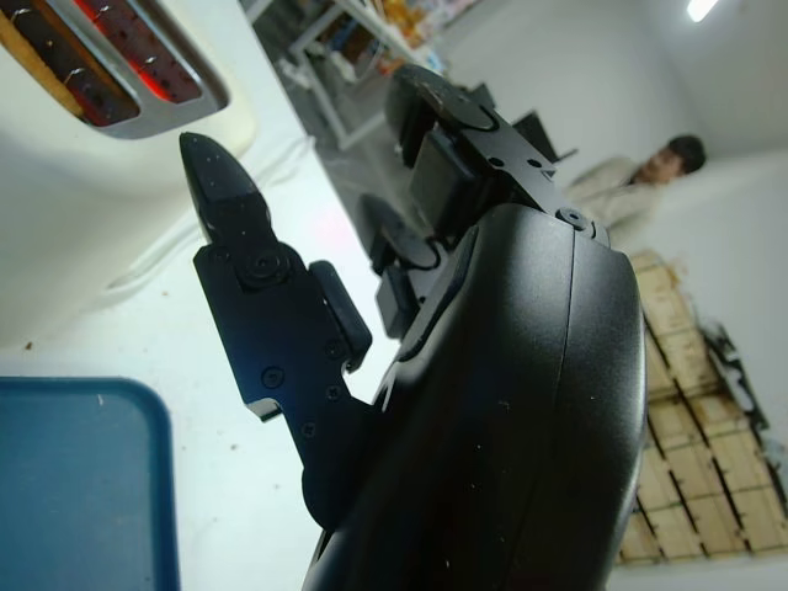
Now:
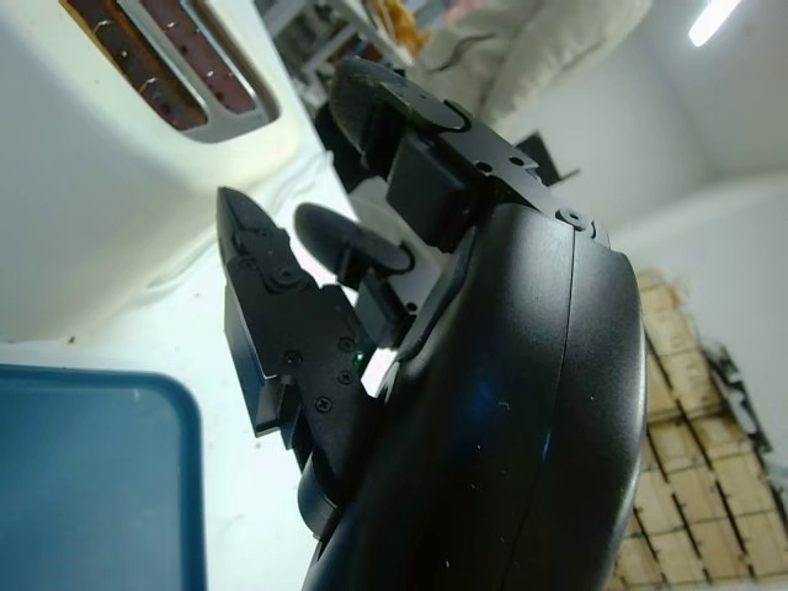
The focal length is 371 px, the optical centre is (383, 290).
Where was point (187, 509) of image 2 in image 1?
[157, 515]
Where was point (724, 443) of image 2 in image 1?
[721, 421]
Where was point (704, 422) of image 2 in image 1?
[701, 401]
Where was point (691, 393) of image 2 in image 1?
[688, 372]
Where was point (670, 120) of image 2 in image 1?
[668, 96]
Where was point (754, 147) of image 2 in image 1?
[753, 123]
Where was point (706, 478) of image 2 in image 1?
[703, 455]
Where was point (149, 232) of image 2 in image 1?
[80, 237]
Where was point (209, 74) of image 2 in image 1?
[149, 61]
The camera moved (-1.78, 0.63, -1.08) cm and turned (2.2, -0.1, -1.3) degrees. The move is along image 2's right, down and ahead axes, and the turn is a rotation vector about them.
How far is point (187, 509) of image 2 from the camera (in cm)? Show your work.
In image 1: (157, 515)
Lens distortion: small
Corrected for the turn = (157, 515) rotated by (-2.2, 0.1, 1.3) degrees = (147, 529)
Parallax in x = 147 − 187 = -40 px
Pixels from centre = 147 − 383 = -236 px
Depth = (focal length × move right − pixels from centre × move ahead) / parallax = (371 × (-1.78) − (-236) × (-1.08)) / (-40) = (-660.38 − 254.88) / (-40) = -915.26 / (-40) = 22.9 cm
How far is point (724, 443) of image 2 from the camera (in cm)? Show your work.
In image 1: (721, 421)
Lens distortion: small
Corrected for the turn = (721, 421) rotated by (-2.2, 0.1, 1.3) degrees = (724, 445)
Parallax in y = 445 − 443 = 2 px, too small to triangulate
Estimated depth ≈ 254.7 cm
